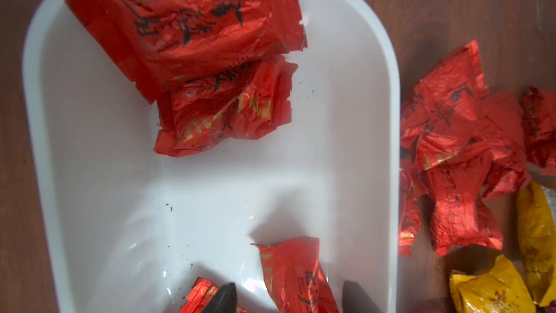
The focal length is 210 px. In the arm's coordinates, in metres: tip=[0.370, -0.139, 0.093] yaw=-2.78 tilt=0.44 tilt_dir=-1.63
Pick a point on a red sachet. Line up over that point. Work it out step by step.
Red sachet: at (296, 283)
Going straight down, the gripper lands at: (274, 227)
Gap right in the picture ≈ 0.011 m
Gap up in the picture ≈ -0.027 m
Picture right, in the arm's axes = (cos(yaw), sin(yaw)) = (cos(-2.78), sin(-2.78)) = (-0.935, -0.354)
Picture up, in the arm's axes = (-sin(yaw), cos(yaw)) = (0.354, -0.935)
Move = gap right × picture right + gap up × picture up = 0.011 × (-0.935, -0.354) + (-0.027) × (0.354, -0.935) = (-0.020, 0.021) m
New position = tip + move = (0.370, -0.139) + (-0.020, 0.021) = (0.350, -0.118) m
Distance to move = √((-0.020)² + 0.021²) = 0.029 m
Lined up already (within 0.02 m)? 0.029 ≥ 0.02, so no
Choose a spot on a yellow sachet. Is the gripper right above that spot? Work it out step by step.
Yellow sachet: at (495, 307)
Going straight down, the gripper lands at: (274, 227)
Gap right in the picture ≈ 0.193 m
Gap up in the picture ≈ -0.071 m
Picture right, in the arm's axes = (cos(yaw), sin(yaw)) = (cos(-2.78), sin(-2.78)) = (-0.935, -0.354)
Picture up, in the arm's axes = (-sin(yaw), cos(yaw)) = (0.354, -0.935)
Move = gap right × picture right + gap up × picture up = 0.193 × (-0.935, -0.354) + (-0.071) × (0.354, -0.935) = (-0.206, -0.002) m
New position = tip + move = (0.370, -0.139) + (-0.206, -0.002) = (0.164, -0.141) m
Distance to move = √((-0.206)² + (-0.002)²) = 0.206 m
Lined up (within 0.02 m)? 0.206 ≥ 0.02, so no
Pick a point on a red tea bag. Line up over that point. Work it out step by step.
Red tea bag: at (212, 26)
Going straight down, the gripper lands at: (274, 227)
Gap right in the picture ≈ -0.036 m
Gap up in the picture ≈ 0.116 m
Picture right, in the arm's axes = (cos(yaw), sin(yaw)) = (cos(-2.78), sin(-2.78)) = (-0.935, -0.354)
Picture up, in the arm's axes = (-sin(yaw), cos(yaw)) = (0.354, -0.935)
Move = gap right × picture right + gap up × picture up = -0.036 × (-0.935, -0.354) + 0.116 × (0.354, -0.935) = (0.075, -0.096) m
New position = tip + move = (0.370, -0.139) + (0.075, -0.096) = (0.445, -0.235) m
Distance to move = √(0.075² + (-0.096)²) = 0.122 m
Lined up already (within 0.02 m)? 0.122 ≥ 0.02, so no
